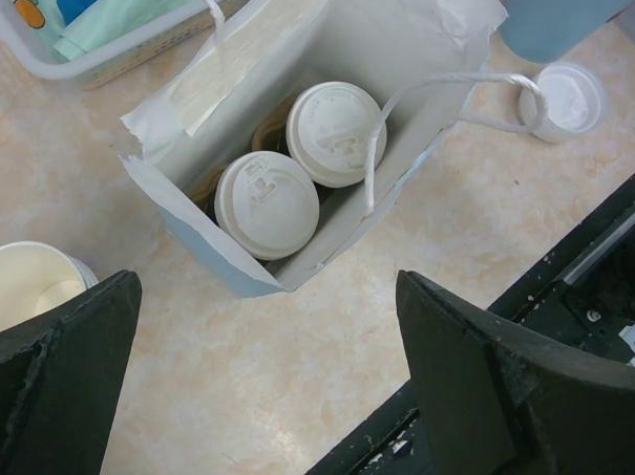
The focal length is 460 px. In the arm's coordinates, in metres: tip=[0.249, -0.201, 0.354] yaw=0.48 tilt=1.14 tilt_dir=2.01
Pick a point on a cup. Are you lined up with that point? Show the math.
Cup: at (25, 278)
Spot straight below the gripper: (234, 326)
Gap right in the image: about -0.172 m
Gap up in the image: about 0.031 m
Image right, in the arm's axes = (cos(yaw), sin(yaw)) = (cos(0.48), sin(0.48)) = (0.887, 0.462)
Image up, in the arm's axes = (-sin(yaw), cos(yaw)) = (-0.462, 0.887)
Move = gap right * image right + gap up * image up = -0.172 * (0.887, 0.462) + 0.031 * (-0.462, 0.887) = (-0.167, -0.052) m
Goal = tip + move = (0.249, -0.201) + (-0.167, -0.052) = (0.082, -0.253) m
Distance to move = sqrt((-0.167)^2 + (-0.052)^2) = 0.175 m
Lined up (within 0.02 m)? 0.175 >= 0.02, so no
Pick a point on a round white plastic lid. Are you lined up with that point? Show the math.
Round white plastic lid: at (335, 113)
Spot straight below the gripper: (234, 326)
Gap right in the image: about 0.076 m
Gap up in the image: about 0.169 m
Image right, in the arm's axes = (cos(yaw), sin(yaw)) = (cos(0.48), sin(0.48)) = (0.887, 0.462)
Image up, in the arm's axes = (-sin(yaw), cos(yaw)) = (-0.462, 0.887)
Move = gap right * image right + gap up * image up = 0.076 * (0.887, 0.462) + 0.169 * (-0.462, 0.887) = (-0.011, 0.185) m
Goal = tip + move = (0.249, -0.201) + (-0.011, 0.185) = (0.238, -0.016) m
Distance to move = sqrt((-0.011)^2 + 0.185^2) = 0.185 m
Lined up (within 0.02 m)? 0.185 >= 0.02, so no
